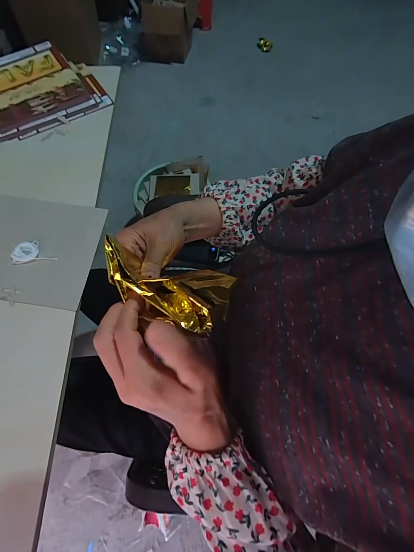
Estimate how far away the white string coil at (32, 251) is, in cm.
38.4
